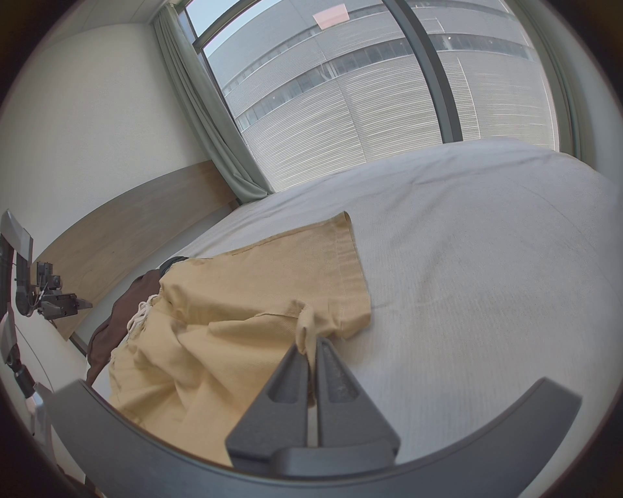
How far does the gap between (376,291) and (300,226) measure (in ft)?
0.827

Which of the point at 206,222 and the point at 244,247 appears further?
the point at 206,222

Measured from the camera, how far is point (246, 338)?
112mm

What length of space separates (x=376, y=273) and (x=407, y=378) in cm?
10.0

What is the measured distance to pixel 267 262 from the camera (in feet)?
0.826

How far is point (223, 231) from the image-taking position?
688 mm

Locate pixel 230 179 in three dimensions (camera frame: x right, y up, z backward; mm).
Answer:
(-584, 514, -1107)

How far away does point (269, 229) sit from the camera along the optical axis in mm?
437

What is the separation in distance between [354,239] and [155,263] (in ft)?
3.503

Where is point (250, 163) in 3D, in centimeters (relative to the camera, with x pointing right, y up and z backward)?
(-43.1, 62.1, -109.0)

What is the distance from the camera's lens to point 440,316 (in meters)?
0.094

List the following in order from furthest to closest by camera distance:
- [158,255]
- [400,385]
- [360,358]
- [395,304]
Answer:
[158,255], [395,304], [360,358], [400,385]

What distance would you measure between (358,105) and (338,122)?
0.191 metres

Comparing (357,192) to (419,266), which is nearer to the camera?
(419,266)

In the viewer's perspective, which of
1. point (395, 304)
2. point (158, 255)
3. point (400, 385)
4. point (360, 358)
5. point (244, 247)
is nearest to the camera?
point (400, 385)

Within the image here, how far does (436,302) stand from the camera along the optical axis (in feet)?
0.342

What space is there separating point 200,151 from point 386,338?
1.566 m

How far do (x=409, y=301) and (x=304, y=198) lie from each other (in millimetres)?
543

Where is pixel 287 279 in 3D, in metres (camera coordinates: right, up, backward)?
(-0.026, -0.034, -0.193)

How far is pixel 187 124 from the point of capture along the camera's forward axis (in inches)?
37.26

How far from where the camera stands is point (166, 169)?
848 millimetres

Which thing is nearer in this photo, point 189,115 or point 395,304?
point 395,304

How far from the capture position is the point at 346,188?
1.626ft
